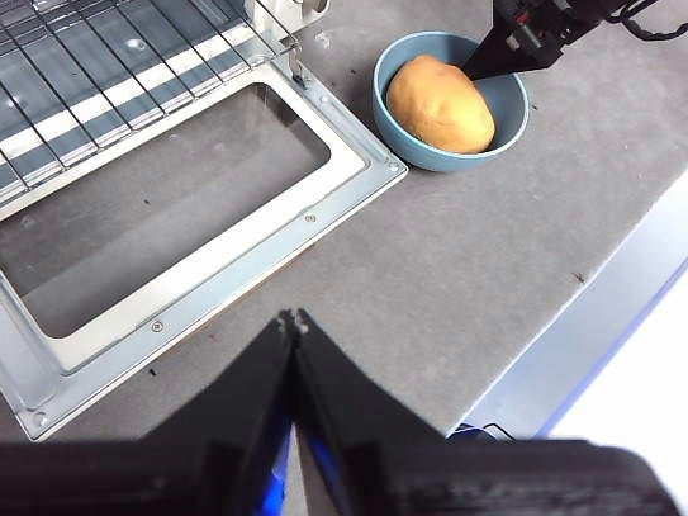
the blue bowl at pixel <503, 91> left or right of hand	Right
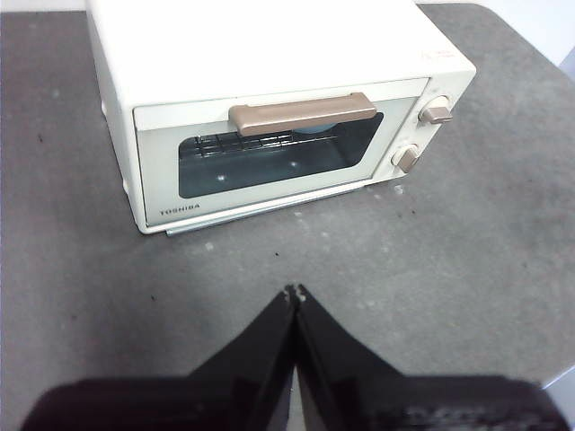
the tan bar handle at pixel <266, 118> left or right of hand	Left
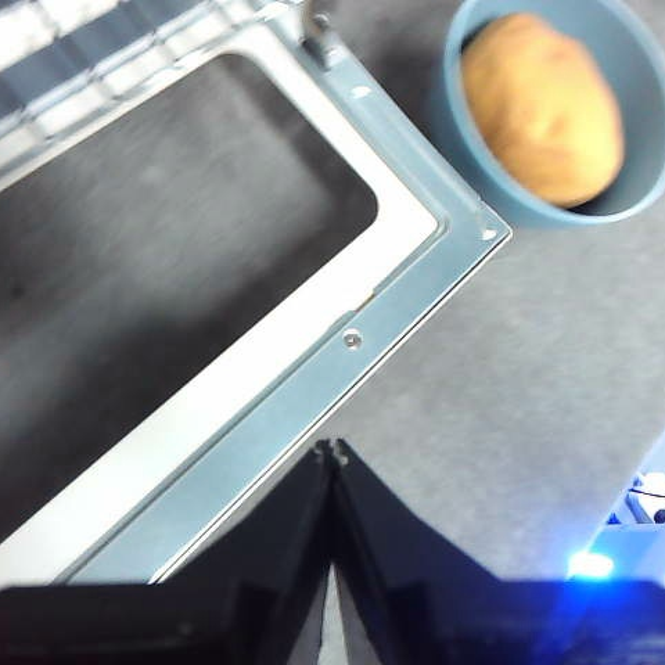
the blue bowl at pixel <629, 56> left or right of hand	Right
